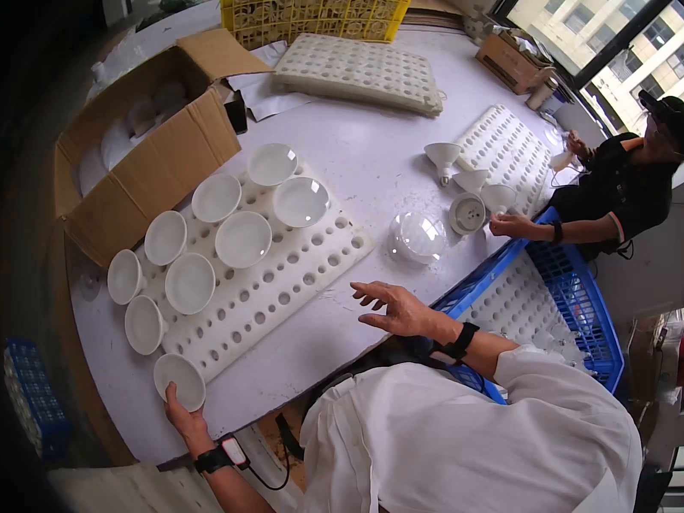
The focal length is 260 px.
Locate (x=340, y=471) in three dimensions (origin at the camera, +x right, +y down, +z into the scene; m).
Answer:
(-0.011, 0.220, 0.204)

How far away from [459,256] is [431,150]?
33.9 centimetres

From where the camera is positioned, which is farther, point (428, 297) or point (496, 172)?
point (496, 172)

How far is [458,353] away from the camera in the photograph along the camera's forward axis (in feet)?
1.208

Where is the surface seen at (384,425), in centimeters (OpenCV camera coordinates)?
(4.0, 18.8, 24.7)

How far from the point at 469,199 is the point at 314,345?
1.834ft

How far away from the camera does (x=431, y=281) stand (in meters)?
0.641

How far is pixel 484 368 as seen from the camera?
33.9 centimetres

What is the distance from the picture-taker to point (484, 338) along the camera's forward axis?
0.354 metres

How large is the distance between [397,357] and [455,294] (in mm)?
311

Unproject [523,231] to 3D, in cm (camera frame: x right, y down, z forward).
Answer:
(46.8, -6.6, 56.2)

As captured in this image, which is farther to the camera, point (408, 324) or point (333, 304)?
point (333, 304)

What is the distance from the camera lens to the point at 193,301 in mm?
425

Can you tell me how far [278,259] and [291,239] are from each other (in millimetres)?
55

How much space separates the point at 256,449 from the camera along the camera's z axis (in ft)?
2.851

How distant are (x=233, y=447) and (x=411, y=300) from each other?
40.5 centimetres

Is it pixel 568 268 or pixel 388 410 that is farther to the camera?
pixel 568 268

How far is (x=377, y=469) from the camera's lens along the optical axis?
186 millimetres

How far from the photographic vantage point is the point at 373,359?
542mm

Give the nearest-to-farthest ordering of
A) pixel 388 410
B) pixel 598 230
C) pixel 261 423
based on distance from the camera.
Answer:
pixel 388 410
pixel 598 230
pixel 261 423

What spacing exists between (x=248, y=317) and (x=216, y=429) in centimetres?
29.3

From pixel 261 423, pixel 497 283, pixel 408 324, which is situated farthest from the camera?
pixel 261 423

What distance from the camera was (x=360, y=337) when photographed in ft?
1.878
